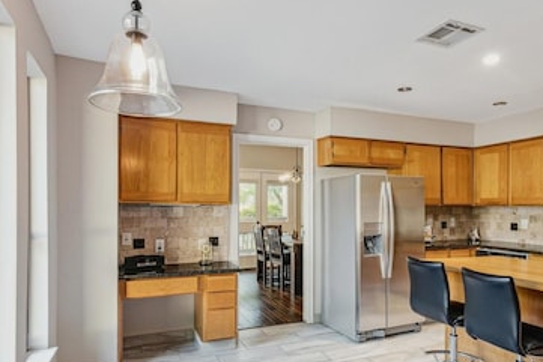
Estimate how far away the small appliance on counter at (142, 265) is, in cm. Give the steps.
Edge pixels: (121, 265), (165, 261)
Physical size ≈ 41.2 cm
Size in the image = √((165 - 121)² + (265 - 261)²) = 44 px
Focal length ≈ 410 px
Depth = focal length × physical size / size in the image = 410 × 41.2 / 44 = 383.9 cm
